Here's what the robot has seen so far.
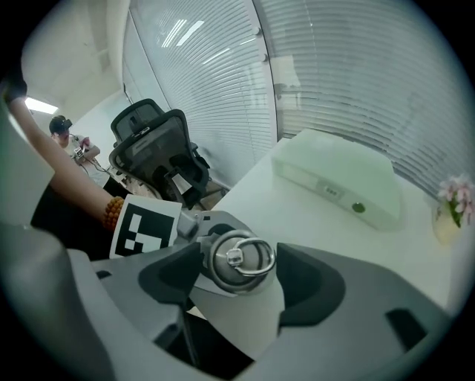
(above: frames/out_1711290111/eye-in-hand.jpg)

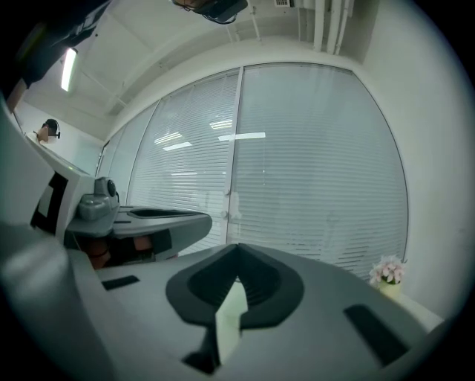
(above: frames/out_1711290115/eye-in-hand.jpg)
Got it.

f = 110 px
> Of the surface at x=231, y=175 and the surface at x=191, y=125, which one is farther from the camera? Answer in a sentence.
Of the surface at x=191, y=125 and the surface at x=231, y=175, the one farther from the camera is the surface at x=191, y=125.
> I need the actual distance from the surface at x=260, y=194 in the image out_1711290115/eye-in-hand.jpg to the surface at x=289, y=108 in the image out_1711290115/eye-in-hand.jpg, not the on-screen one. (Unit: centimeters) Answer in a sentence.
distance from the surface at x=260, y=194 in the image out_1711290115/eye-in-hand.jpg to the surface at x=289, y=108 in the image out_1711290115/eye-in-hand.jpg is roughly 53 cm
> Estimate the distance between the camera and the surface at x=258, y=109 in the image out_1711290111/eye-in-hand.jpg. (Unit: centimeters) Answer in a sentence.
The camera is separated from the surface at x=258, y=109 in the image out_1711290111/eye-in-hand.jpg by 45 cm.
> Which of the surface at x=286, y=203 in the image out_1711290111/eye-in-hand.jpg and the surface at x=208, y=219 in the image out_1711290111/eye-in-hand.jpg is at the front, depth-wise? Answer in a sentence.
Of the surface at x=286, y=203 in the image out_1711290111/eye-in-hand.jpg and the surface at x=208, y=219 in the image out_1711290111/eye-in-hand.jpg, nearest the camera position is the surface at x=208, y=219 in the image out_1711290111/eye-in-hand.jpg.
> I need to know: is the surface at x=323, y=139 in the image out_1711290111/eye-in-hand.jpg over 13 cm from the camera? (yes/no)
yes
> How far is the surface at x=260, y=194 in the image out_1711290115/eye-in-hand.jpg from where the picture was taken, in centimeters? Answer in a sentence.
The surface at x=260, y=194 in the image out_1711290115/eye-in-hand.jpg has a depth from the camera of 50 cm.
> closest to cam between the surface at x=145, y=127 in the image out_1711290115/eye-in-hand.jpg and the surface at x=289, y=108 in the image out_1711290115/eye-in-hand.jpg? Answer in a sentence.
Weighing the surface at x=145, y=127 in the image out_1711290115/eye-in-hand.jpg against the surface at x=289, y=108 in the image out_1711290115/eye-in-hand.jpg for camera distance, the nearer is the surface at x=289, y=108 in the image out_1711290115/eye-in-hand.jpg.
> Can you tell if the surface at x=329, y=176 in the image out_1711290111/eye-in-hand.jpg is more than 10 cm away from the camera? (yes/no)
yes
